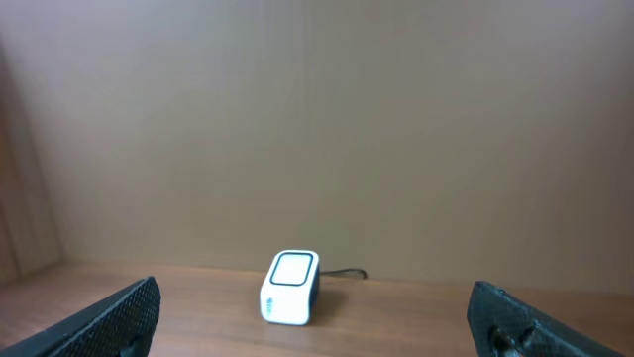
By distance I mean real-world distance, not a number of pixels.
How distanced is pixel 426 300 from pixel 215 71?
2.005 ft

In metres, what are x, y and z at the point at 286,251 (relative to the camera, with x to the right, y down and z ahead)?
(-0.054, 0.147, 0.640)

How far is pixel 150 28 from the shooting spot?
682 mm

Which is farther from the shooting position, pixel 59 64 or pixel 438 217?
pixel 59 64

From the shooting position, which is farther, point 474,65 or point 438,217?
point 438,217

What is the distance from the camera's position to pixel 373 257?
66.8 cm

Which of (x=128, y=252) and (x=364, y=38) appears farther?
(x=128, y=252)

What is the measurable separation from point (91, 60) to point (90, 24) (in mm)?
80

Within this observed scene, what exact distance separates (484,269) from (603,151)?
0.277 meters

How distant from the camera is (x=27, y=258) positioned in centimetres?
86.7

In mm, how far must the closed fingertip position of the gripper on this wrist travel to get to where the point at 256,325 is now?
529

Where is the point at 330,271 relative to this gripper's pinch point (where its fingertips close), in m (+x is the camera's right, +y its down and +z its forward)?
(0.036, 0.171, 0.609)

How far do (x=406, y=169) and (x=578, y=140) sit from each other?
27.5 cm

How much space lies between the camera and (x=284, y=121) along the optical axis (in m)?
0.650

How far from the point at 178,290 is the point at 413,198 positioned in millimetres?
540

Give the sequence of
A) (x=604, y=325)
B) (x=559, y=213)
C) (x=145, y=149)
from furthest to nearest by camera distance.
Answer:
(x=145, y=149)
(x=559, y=213)
(x=604, y=325)

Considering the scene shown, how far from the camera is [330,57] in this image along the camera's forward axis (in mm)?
593

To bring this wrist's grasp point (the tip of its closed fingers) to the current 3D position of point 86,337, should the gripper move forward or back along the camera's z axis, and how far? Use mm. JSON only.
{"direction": "back", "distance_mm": 29}

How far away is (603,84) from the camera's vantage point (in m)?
0.493

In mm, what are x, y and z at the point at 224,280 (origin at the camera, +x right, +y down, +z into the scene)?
(-205, 235, 734)

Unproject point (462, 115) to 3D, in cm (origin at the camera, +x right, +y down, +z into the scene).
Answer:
(25.8, -10.8, 55.8)

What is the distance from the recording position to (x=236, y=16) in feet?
2.043

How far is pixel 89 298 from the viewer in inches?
27.75

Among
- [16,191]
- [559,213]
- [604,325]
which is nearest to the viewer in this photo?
[604,325]

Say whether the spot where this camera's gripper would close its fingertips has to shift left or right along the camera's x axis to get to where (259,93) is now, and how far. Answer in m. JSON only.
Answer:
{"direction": "left", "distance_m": 0.111}

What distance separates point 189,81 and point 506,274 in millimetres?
744

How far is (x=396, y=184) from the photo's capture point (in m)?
0.620
